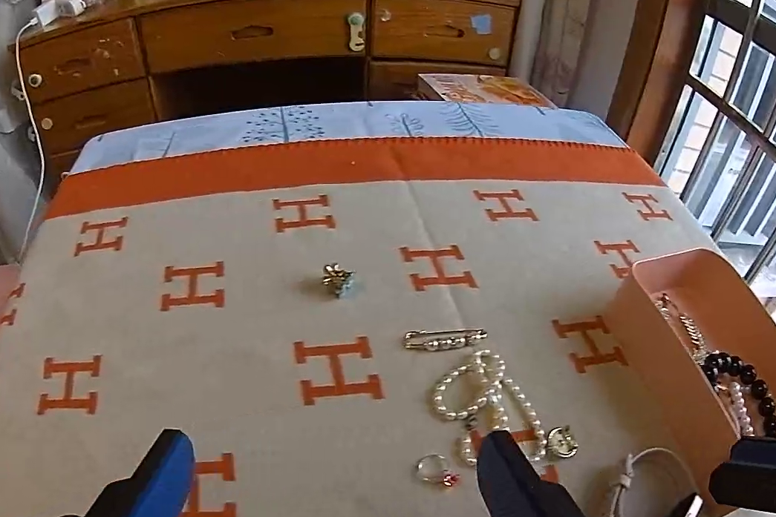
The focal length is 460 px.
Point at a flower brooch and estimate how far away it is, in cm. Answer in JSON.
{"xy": [337, 280], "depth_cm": 29.7}
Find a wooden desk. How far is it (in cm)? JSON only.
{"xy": [259, 32], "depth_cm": 82.9}
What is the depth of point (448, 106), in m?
0.49
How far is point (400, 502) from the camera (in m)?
0.22
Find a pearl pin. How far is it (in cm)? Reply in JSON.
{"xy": [445, 340], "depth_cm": 27.5}
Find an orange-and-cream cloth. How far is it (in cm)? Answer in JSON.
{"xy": [259, 380], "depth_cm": 26.5}
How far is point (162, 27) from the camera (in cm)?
79.1
